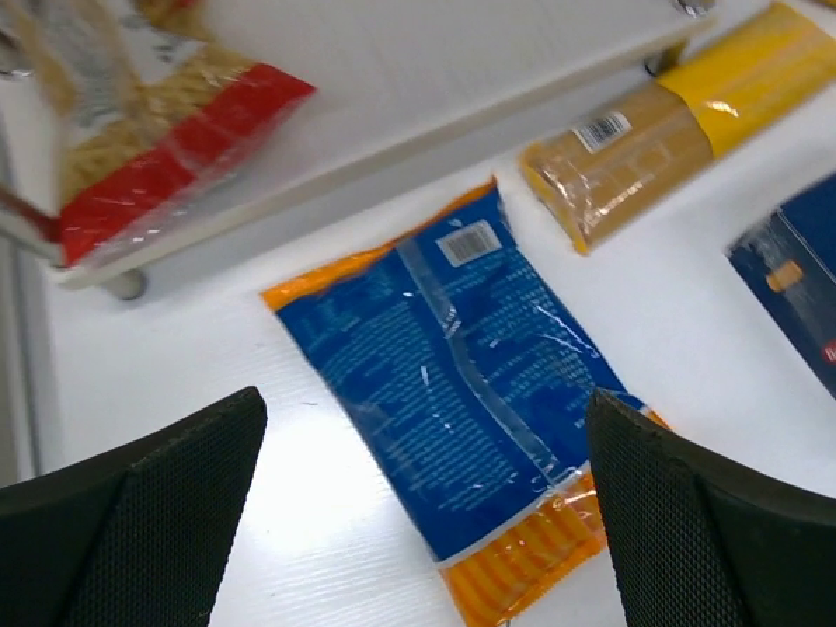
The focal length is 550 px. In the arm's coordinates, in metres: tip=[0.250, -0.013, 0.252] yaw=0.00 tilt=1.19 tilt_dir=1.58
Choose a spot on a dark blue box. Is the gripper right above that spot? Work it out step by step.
Dark blue box: pixel (815, 261)
Going straight down, the gripper lands at: (441, 455)
Error right in the image ≈ 0.234 m
Error up in the image ≈ 0.117 m
Image right, in the arm's axes = (cos(yaw), sin(yaw)) = (cos(0.00), sin(0.00)) = (1.000, 0.000)
Image up, in the arm's axes = (-sin(yaw), cos(yaw)) = (0.000, 1.000)
Move = error right × image right + error up × image up = 0.234 × (1.000, 0.000) + 0.117 × (0.000, 1.000) = (0.234, 0.117) m
New position = tip + move = (0.250, -0.013) + (0.234, 0.117) = (0.484, 0.104) m
Distance to move = √(0.234² + 0.117²) = 0.262 m
Lined up (within 0.02 m)? 0.262 ≥ 0.02, so no
